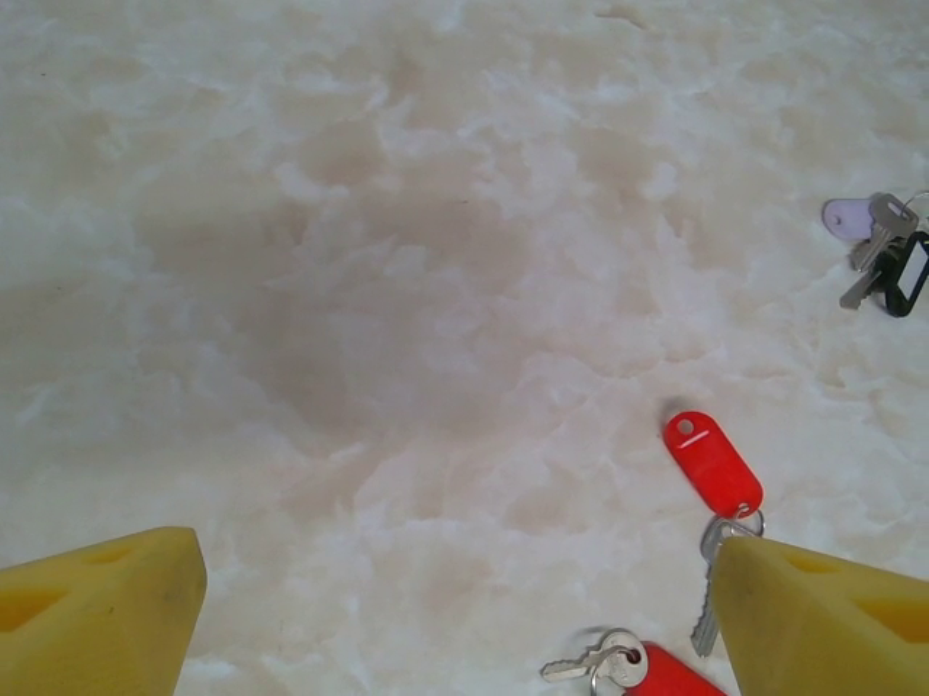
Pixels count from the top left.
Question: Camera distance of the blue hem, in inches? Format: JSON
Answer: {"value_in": null}

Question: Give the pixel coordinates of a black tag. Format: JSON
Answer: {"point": [897, 302]}

